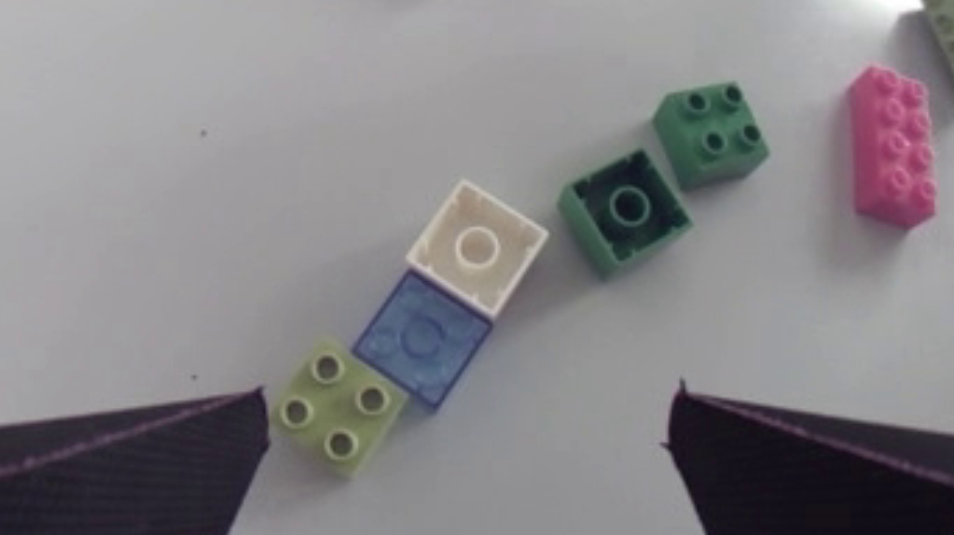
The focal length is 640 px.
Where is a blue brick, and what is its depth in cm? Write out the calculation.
Position in the image: (423, 337)
Endpoints: (378, 309), (463, 368)
Apparent size = √((463 − 378)² + (368 − 309)²) = 103 px
Physical size ≈ 3.1 cm
Depth = focal length × physical size / apparent size = 640 × 3.1 / 103 = 19.3 cm
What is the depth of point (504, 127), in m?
0.227
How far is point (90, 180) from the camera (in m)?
0.218
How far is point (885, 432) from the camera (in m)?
0.062
